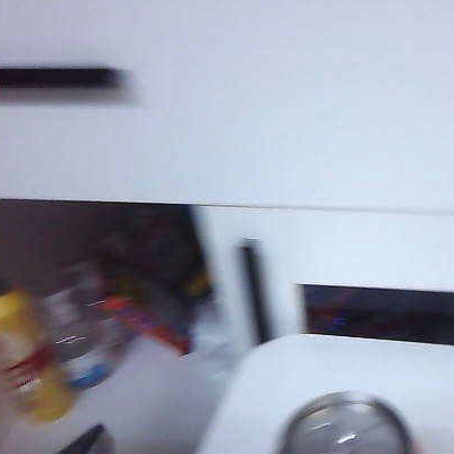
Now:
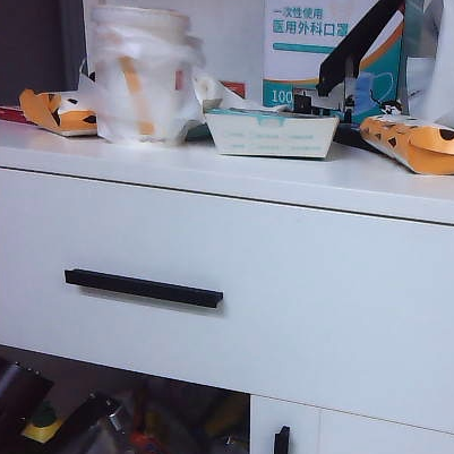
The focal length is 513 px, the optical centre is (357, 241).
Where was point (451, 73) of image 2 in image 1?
out of view
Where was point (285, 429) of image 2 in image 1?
[255, 242]
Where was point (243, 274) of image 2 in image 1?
[155, 37]
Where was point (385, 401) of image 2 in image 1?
[367, 185]
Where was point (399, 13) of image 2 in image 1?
out of view
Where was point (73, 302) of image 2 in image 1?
out of view
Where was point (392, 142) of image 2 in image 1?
out of view
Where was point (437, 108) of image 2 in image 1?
out of view
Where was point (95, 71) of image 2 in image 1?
out of view
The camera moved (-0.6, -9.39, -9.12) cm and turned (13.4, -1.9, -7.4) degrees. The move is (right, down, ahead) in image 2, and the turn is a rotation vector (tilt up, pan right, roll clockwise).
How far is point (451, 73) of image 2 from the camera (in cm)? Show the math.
In image 1: out of view, so can't triangulate
Depth by eye ≈ 58.1 cm
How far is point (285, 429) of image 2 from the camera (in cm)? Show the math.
In image 1: (255, 242)
Lens distortion: small
With the camera's turn undone = (255, 242) rotated by (-13.4, 1.9, 7.4) degrees = (263, 351)
Shift in y = 351 − 429 = -78 px
Pixels from centre = 351 − 241 = 110 px
Depth = (focal length × move down − pixels from centre × move ahead) ÷ shift = (513 × (-9.39) − 110 × (-9.12)) ÷ (-78) = (-4817.07 − (-1003.2)) ÷ (-78) = -3813.87 ÷ (-78) = 48.9 cm
